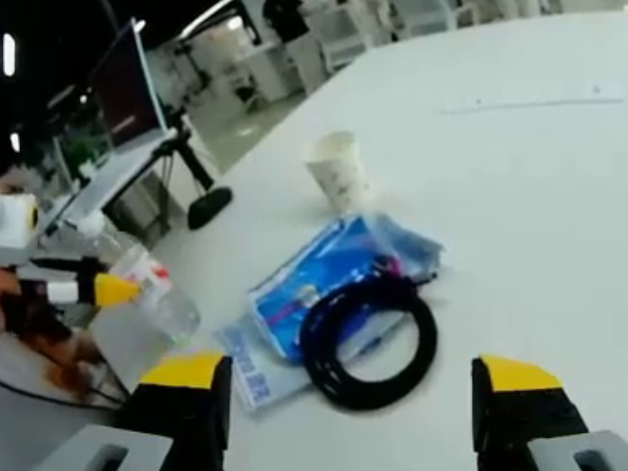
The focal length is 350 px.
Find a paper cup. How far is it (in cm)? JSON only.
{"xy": [335, 163], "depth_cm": 37.4}
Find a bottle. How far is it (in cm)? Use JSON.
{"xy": [135, 333], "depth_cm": 39.1}
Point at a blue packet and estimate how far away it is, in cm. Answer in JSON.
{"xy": [353, 248], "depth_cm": 31.1}
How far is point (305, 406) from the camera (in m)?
0.233
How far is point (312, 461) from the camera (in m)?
0.191
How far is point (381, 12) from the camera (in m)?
2.712
